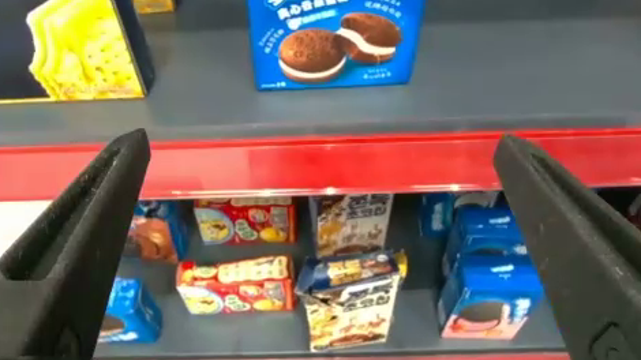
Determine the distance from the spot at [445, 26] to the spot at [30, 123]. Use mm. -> 329 mm
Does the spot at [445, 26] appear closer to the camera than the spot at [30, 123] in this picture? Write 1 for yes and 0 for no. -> 0
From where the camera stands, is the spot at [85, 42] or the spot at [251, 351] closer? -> the spot at [85, 42]
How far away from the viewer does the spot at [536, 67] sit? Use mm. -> 339 mm
